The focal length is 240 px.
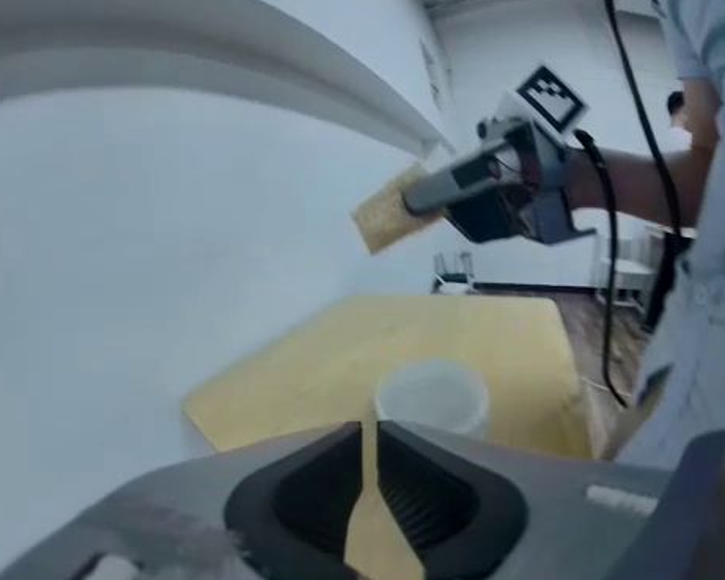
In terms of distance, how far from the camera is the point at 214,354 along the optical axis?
0.430 meters

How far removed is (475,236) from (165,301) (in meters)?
0.489

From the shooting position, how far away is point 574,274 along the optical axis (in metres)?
2.056

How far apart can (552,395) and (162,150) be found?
2.401ft

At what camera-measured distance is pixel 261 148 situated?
511 mm

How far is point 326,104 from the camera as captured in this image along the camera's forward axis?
2.274 feet

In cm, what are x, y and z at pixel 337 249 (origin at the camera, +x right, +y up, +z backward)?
(-8.4, 13.8, -78.4)

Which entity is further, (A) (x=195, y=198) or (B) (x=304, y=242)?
(B) (x=304, y=242)

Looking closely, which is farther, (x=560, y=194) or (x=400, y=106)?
(x=400, y=106)

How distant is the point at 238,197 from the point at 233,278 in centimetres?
18.2

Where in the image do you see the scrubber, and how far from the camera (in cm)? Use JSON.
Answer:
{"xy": [389, 216], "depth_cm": 21.8}

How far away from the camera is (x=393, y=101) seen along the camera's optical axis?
35.18 inches

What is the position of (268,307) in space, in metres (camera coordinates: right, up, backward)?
(-0.230, -0.041, -0.552)

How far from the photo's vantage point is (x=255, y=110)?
0.479 meters

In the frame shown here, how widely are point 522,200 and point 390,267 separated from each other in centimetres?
96.6

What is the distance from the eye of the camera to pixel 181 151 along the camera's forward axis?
13.85 inches

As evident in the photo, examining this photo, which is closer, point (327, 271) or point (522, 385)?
point (522, 385)

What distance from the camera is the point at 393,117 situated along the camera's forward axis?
1.086 meters

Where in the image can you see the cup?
[431,395]
